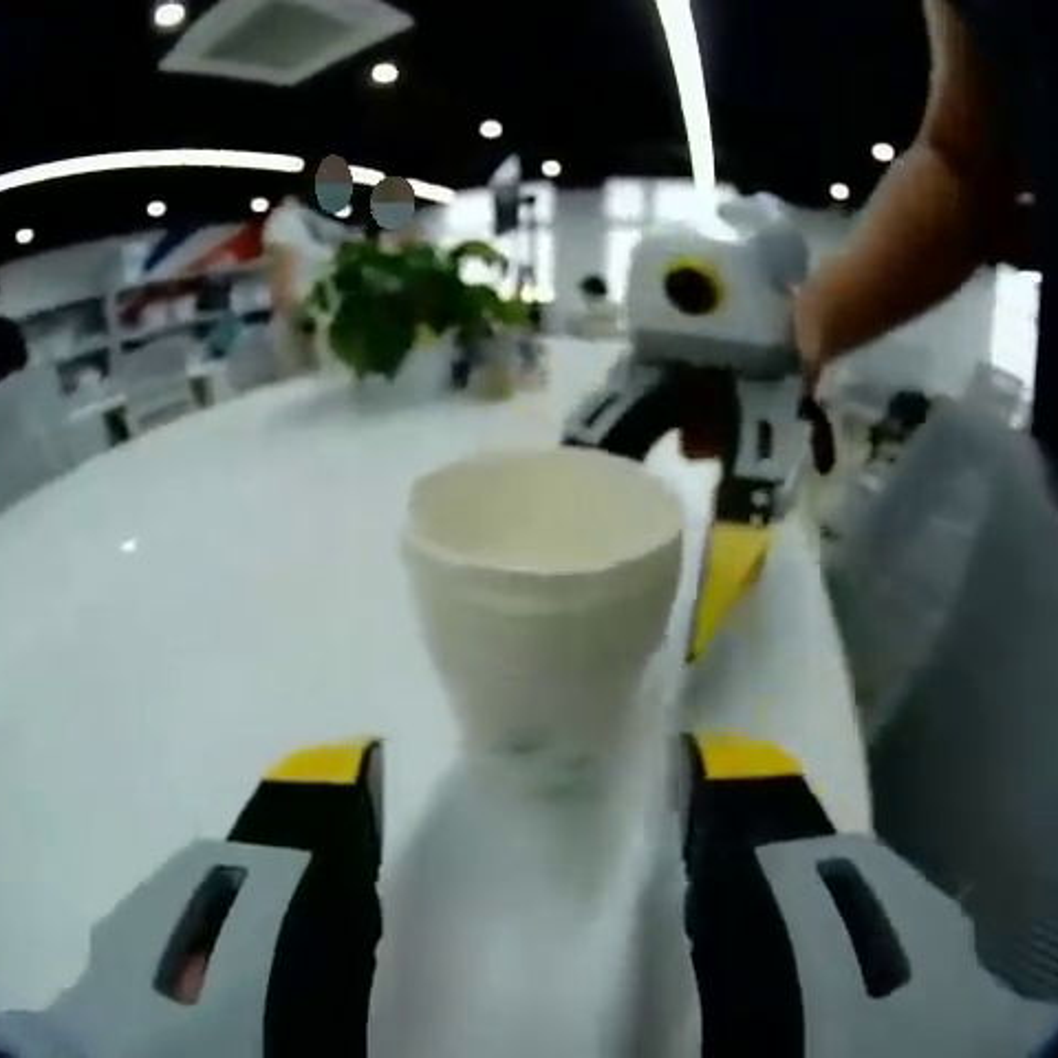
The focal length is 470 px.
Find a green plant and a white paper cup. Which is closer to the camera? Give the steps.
Green plant: at (382, 296), depth ≈ 58.7 cm
White paper cup: at (563, 655), depth ≈ 10.4 cm
Compare the depths: 10.4 < 58.7
Answer: white paper cup
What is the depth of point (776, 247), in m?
0.15
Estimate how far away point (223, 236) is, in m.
3.96
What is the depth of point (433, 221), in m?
5.20
